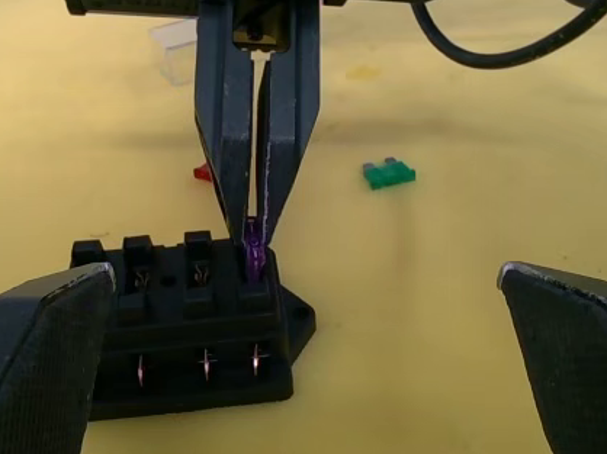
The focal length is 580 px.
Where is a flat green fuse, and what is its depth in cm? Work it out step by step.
Location: (388, 173)
Endpoints: (365, 178), (410, 167)
Size in the image = √((410 - 365)² + (178 - 167)²) = 46 px
True size ≈ 1.9 cm
Distance from the camera = focal length · true size / size in the image = 580 · 1.9 / 46 = 24.0 cm
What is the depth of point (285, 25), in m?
0.170
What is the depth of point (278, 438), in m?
0.148
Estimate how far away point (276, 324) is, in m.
0.153
